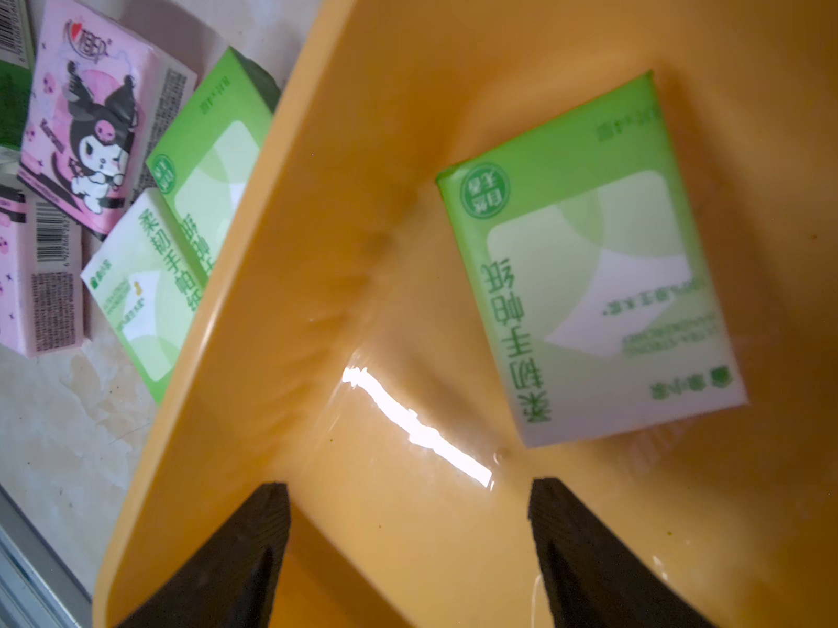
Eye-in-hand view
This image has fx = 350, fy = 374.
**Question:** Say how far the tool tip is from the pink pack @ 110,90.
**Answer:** 0.173m

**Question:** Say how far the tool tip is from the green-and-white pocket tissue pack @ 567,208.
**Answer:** 0.083m

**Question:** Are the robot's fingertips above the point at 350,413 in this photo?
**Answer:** no

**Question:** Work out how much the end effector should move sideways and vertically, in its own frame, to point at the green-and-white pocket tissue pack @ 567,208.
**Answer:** 0.038m right, then 0.071m up

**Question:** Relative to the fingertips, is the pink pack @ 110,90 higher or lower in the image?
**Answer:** higher

